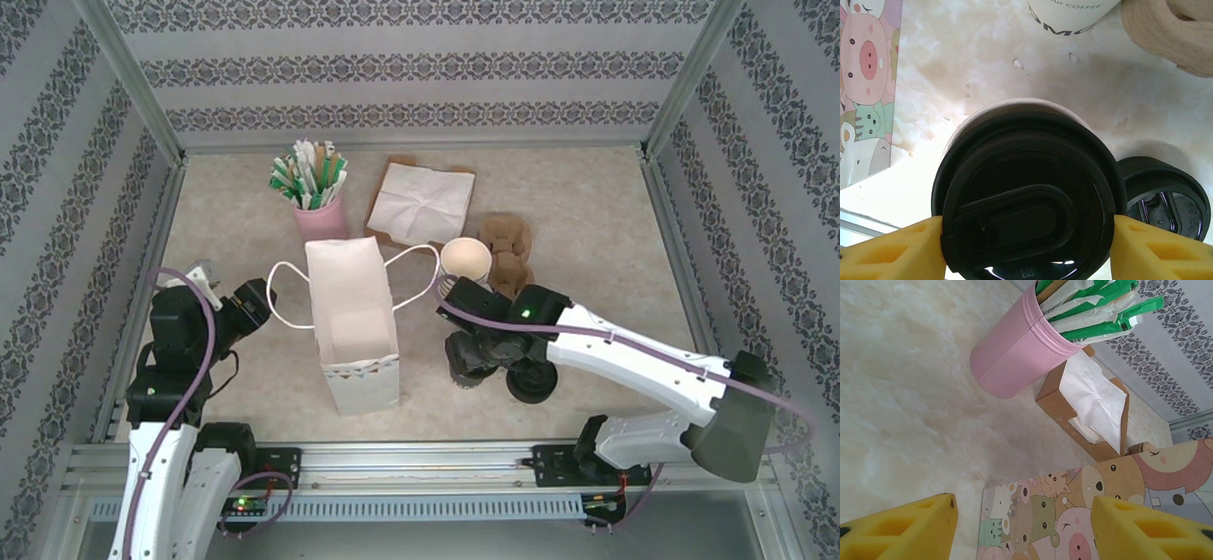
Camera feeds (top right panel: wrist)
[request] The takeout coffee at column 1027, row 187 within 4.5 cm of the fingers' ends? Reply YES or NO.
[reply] YES
